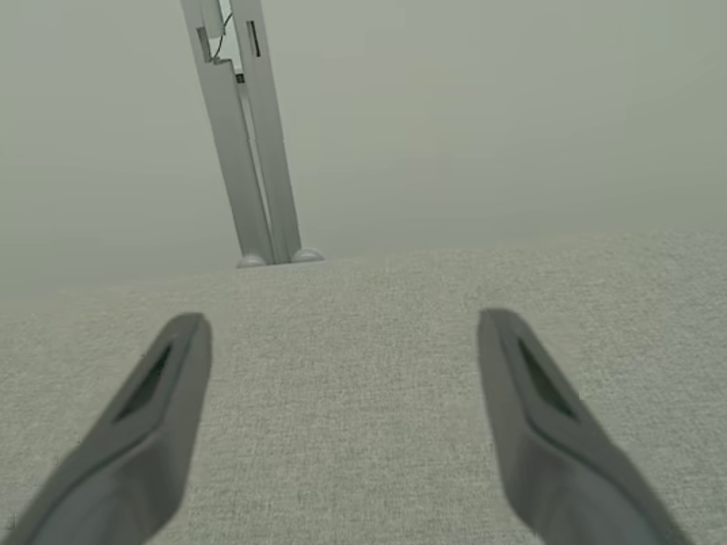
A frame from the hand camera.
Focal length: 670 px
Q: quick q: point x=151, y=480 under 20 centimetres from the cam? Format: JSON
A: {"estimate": true}
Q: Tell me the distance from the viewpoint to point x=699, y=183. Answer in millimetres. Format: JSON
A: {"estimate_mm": 749}
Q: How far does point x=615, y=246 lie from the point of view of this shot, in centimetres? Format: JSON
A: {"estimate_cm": 45.1}
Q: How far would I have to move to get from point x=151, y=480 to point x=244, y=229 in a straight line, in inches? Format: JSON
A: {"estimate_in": 28.5}
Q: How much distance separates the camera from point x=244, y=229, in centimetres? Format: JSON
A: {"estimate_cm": 79.1}
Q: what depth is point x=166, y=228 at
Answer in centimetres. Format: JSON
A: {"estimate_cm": 78.7}
